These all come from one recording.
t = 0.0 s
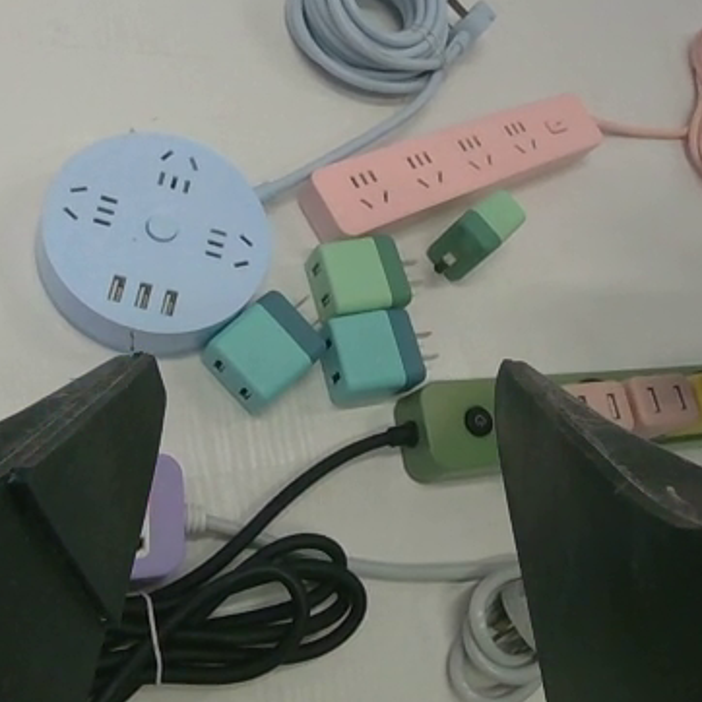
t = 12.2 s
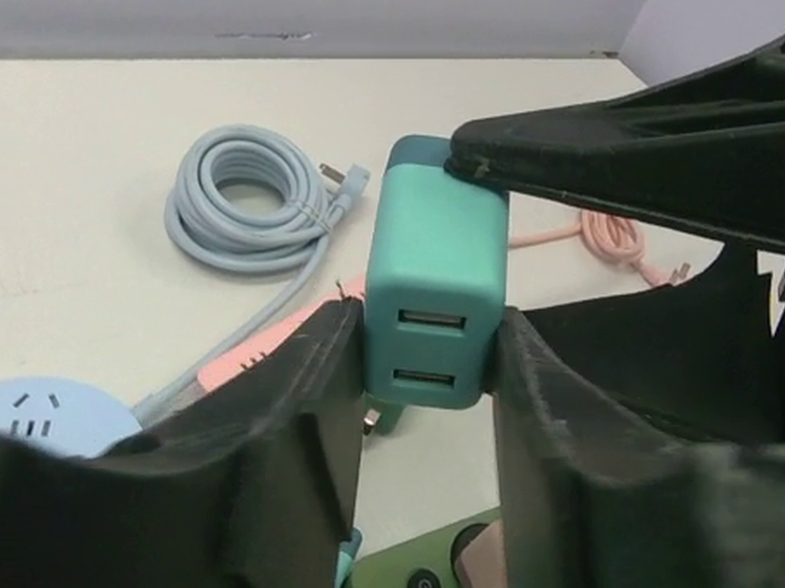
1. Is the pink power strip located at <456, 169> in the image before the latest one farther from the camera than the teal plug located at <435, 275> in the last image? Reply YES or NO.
YES
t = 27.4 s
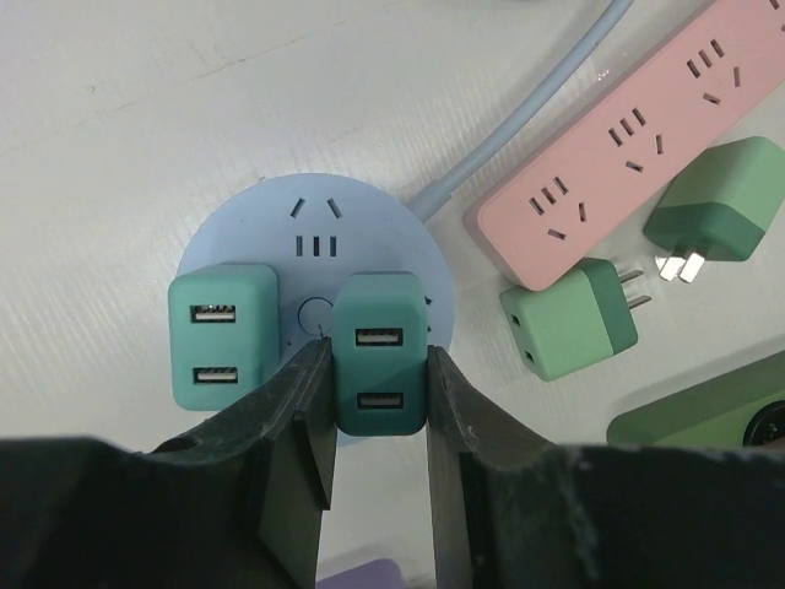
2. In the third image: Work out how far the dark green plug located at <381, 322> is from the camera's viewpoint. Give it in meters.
0.125 metres
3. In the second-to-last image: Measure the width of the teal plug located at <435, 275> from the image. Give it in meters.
0.025 metres
